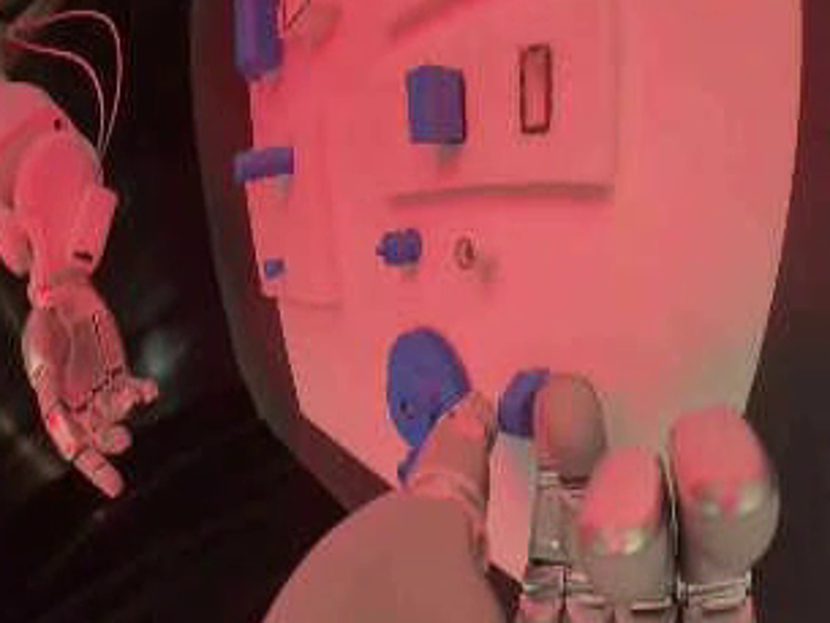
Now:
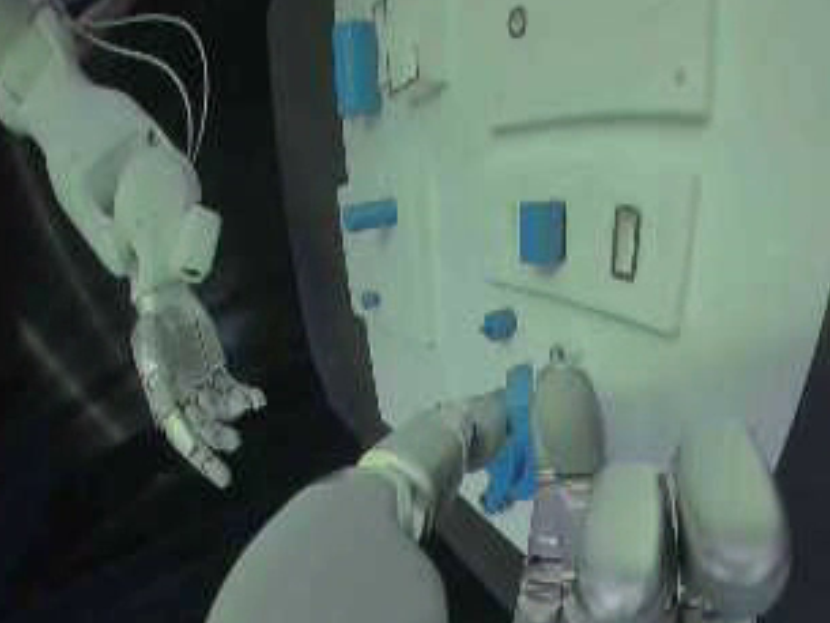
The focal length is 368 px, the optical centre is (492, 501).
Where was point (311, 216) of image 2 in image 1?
[226, 203]
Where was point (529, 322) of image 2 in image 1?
[434, 233]
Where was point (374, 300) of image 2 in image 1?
[277, 267]
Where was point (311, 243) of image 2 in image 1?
[228, 234]
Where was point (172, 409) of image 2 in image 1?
[57, 409]
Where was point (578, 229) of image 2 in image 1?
[479, 95]
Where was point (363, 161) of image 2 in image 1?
[267, 123]
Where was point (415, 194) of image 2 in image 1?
[313, 134]
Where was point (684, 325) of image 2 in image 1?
[618, 173]
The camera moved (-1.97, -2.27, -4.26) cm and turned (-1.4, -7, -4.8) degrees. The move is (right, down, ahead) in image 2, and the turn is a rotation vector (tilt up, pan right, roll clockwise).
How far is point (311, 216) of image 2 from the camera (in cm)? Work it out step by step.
Match in image 1: (226, 203)
Lens distortion: too large to triangulate
Depth by eye ≈ 38.1 cm
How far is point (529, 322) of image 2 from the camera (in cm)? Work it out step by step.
Match in image 1: (434, 233)
Lens distortion: too large to triangulate
Depth by eye ≈ 19.0 cm
